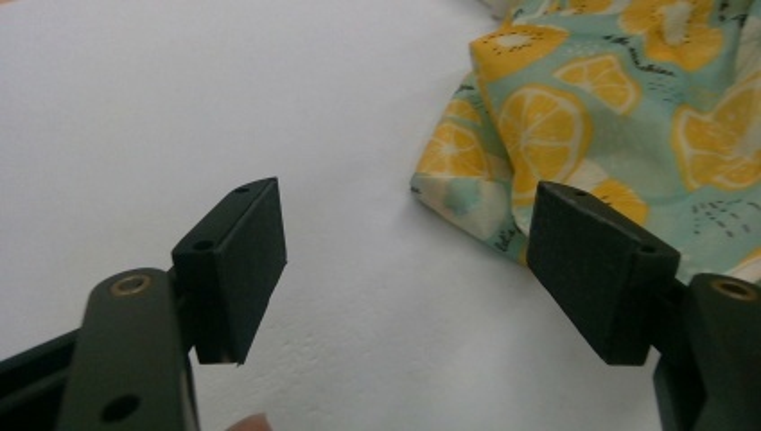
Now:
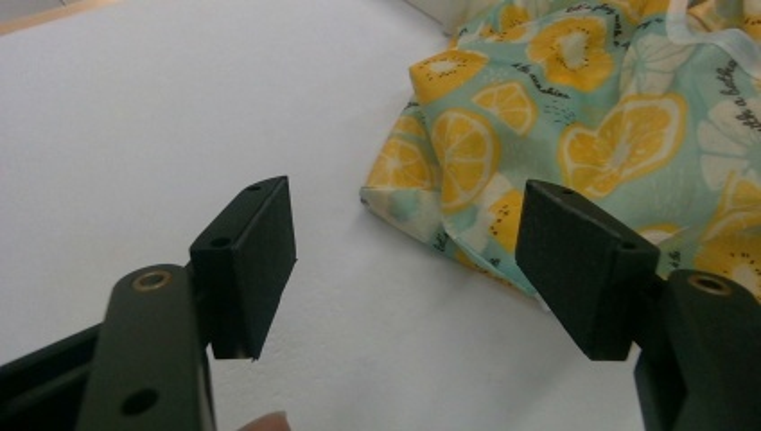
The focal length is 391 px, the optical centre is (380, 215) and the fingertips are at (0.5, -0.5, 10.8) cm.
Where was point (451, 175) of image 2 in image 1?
[528, 160]
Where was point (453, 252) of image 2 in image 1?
[517, 252]
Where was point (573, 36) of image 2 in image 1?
[678, 6]
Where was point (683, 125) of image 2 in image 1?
out of view
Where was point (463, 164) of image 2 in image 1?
[545, 148]
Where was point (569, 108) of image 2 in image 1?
[677, 87]
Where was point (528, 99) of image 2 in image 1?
[626, 75]
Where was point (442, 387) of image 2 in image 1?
[507, 408]
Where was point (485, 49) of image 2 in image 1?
[561, 23]
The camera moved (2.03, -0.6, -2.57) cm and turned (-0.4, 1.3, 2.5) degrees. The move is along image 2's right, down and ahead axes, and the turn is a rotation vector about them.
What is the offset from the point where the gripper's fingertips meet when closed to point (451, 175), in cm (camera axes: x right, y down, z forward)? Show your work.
In image 1: (528, 160)
Lens distortion: small
With the camera's turn undone = (528, 160) rotated by (0.4, -1.3, -2.5) degrees = (516, 152)
Shift in x = 516 − 451 = 65 px
Pixels from centre = 516 − 380 = 136 px
Depth = (focal length × move right − pixels from centre × move ahead) ÷ shift = (391 × 2.03 − 136 × (-2.57)) ÷ 65 = (793.73 − (-349.52)) ÷ 65 = 1143.25 ÷ 65 = 17.6 cm
Right of the camera = (x − centre x) × depth ÷ focal length = (451 − 380) × 17.6 ÷ 391 = 3.2 cm
Down from the camera = (y − centre y) × depth ÷ focal length = (175 − 215) × 17.6 ÷ 391 = -1.8 cm
From the fingertips = (right, down, depth) − fingertips = (3.2, -1.8, 17.6) − (0.5, -0.5, 10.8) = (2.7, -1.3, 6.8) cm
Between the fingers? no
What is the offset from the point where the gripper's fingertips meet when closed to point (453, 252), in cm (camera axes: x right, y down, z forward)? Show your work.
In image 1: (517, 252)
Lens distortion: small
With the camera's turn undone = (517, 252) rotated by (0.4, -1.3, -2.5) degrees = (508, 243)
Shift in x = 508 − 453 = 55 px
Pixels from centre = 508 − 380 = 128 px
Depth = (focal length × move right − pixels from centre × move ahead) ÷ shift = (391 × 2.03 − 128 × (-2.57)) ÷ 55 = (793.73 − (-328.96)) ÷ 55 = 1122.69 ÷ 55 = 20.4 cm
Right of the camera = (x − centre x) × depth ÷ focal length = (453 − 380) × 20.4 ÷ 391 = 3.8 cm
Down from the camera = (y − centre y) × depth ÷ focal length = (252 − 215) × 20.4 ÷ 391 = 1.9 cm
From the fingertips = (right, down, depth) − fingertips = (3.8, 1.9, 20.4) − (0.5, -0.5, 10.8) = (3.3, 2.4, 9.6) cm
Between the fingers? no
